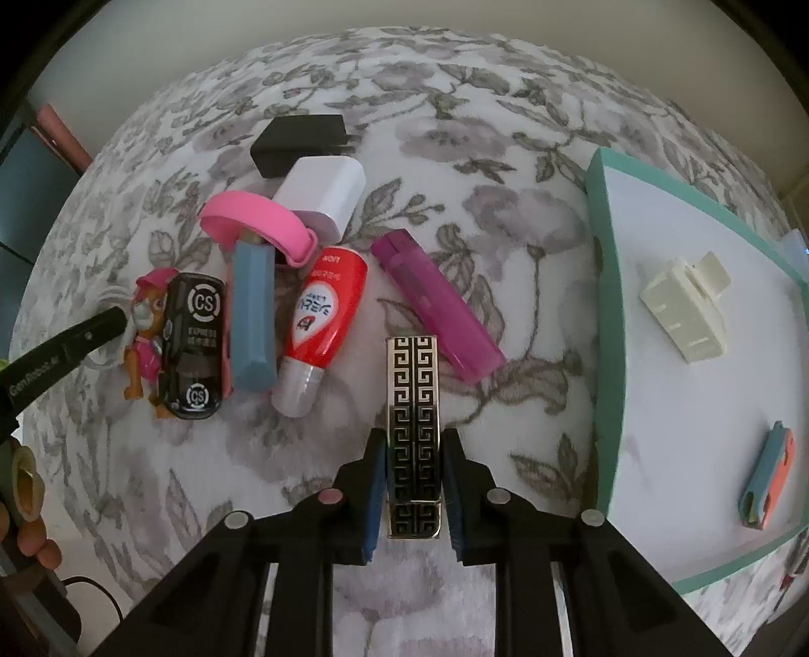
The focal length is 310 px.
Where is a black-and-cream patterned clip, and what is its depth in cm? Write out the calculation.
Position in the image: (414, 462)
Edge pixels: (387, 437), (439, 437)
Span in the image = 439 − 387 = 52 px
Real span ≈ 1.9 cm
Depth = focal length × real span / span in the image = 310 × 1.9 / 52 = 11.3 cm
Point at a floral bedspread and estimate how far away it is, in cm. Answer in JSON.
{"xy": [476, 138], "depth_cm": 16.5}
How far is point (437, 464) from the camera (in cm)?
11.0
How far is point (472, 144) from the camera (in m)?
0.164
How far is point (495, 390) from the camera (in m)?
0.129
